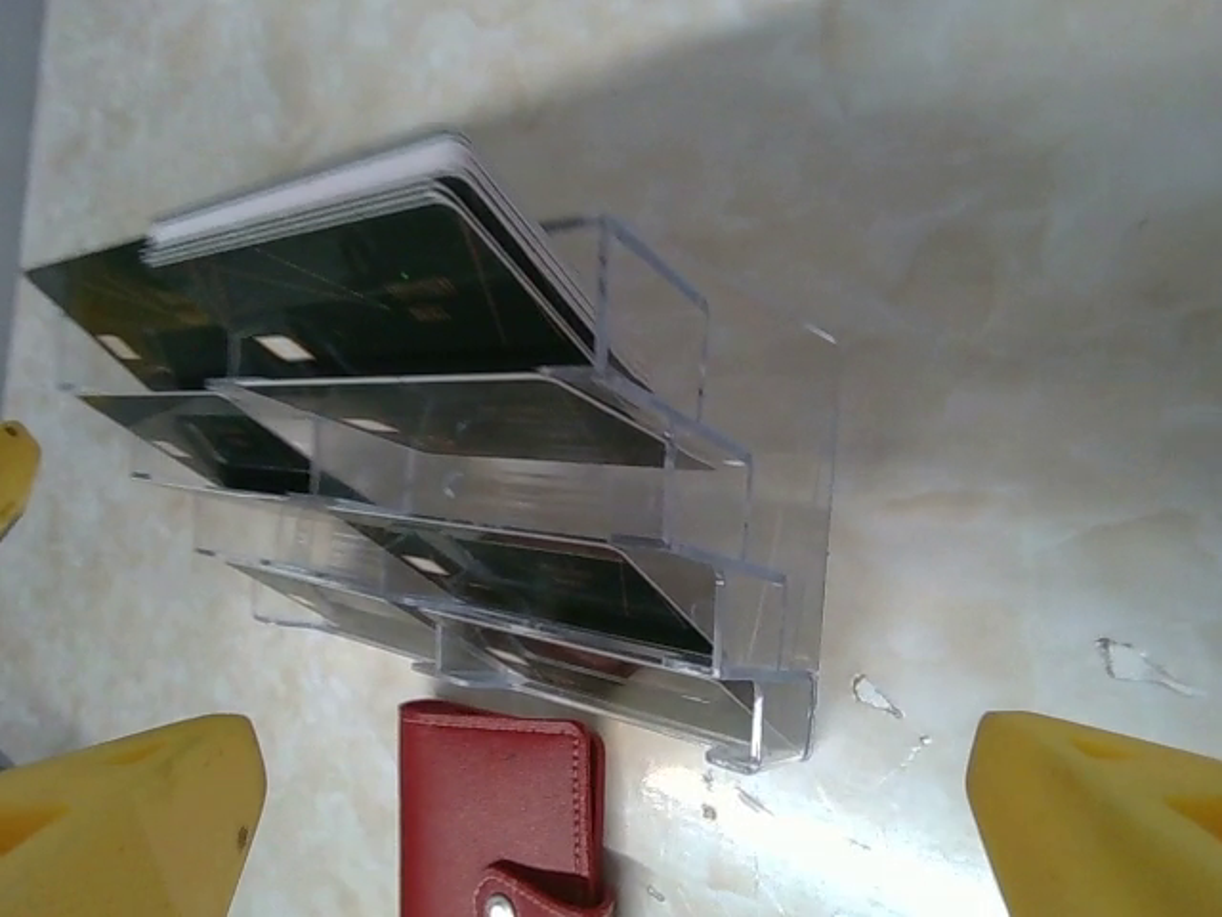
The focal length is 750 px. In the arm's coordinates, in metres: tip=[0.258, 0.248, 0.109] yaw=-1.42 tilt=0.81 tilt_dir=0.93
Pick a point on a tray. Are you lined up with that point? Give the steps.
Tray: at (764, 574)
Spot straight below the gripper: (871, 649)
Gap right in the picture ≈ -0.024 m
Gap up in the picture ≈ 0.017 m
Picture right, in the arm's axes = (cos(yaw), sin(yaw)) = (cos(-1.42), sin(-1.42)) = (0.150, -0.989)
Picture up, in the arm's axes = (-sin(yaw), cos(yaw)) = (0.989, 0.150)
Move = gap right × picture right + gap up × picture up = -0.024 × (0.150, -0.989) + 0.017 × (0.989, 0.150) = (0.013, 0.026) m
Target = tip + move = (0.258, 0.248) + (0.013, 0.026) = (0.271, 0.274) m
Distance to move = √(0.013² + 0.026²) = 0.029 m
Lined up (within 0.02 m)? 0.029 ≥ 0.02, so no
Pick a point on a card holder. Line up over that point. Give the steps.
Card holder: at (501, 803)
Spot straight below the gripper: (871, 649)
Gap right in the picture ≈ -0.105 m
Gap up in the picture ≈ -0.052 m
Picture right, in the arm's axes = (cos(yaw), sin(yaw)) = (cos(-1.42), sin(-1.42)) = (0.150, -0.989)
Picture up, in the arm's axes = (-sin(yaw), cos(yaw)) = (0.989, 0.150)
Move = gap right × picture right + gap up × picture up = -0.105 × (0.150, -0.989) + (-0.052) × (0.989, 0.150) = (-0.067, 0.096) m
Target = tip + move = (0.258, 0.248) + (-0.067, 0.096) = (0.191, 0.344) m
Distance to move = √((-0.067)² + 0.096²) = 0.117 m
Lined up before moving (within 0.02 m)? 0.117 ≥ 0.02, so no
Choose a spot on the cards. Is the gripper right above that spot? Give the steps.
Cards: at (363, 297)
Spot straight below the gripper: (871, 649)
Gap right in the picture ≈ -0.049 m
Gap up in the picture ≈ 0.066 m
Picture right, in the arm's axes = (cos(yaw), sin(yaw)) = (cos(-1.42), sin(-1.42)) = (0.150, -0.989)
Picture up, in the arm's axes = (-sin(yaw), cos(yaw)) = (0.989, 0.150)
Move = gap right × picture right + gap up × picture up = -0.049 × (0.150, -0.989) + 0.066 × (0.989, 0.150) = (0.058, 0.058) m
Target = tip + move = (0.258, 0.248) + (0.058, 0.058) = (0.316, 0.306) m
Distance to move = √(0.058² + 0.058²) = 0.082 m
Lined up (within 0.02 m)? 0.082 ≥ 0.02, so no
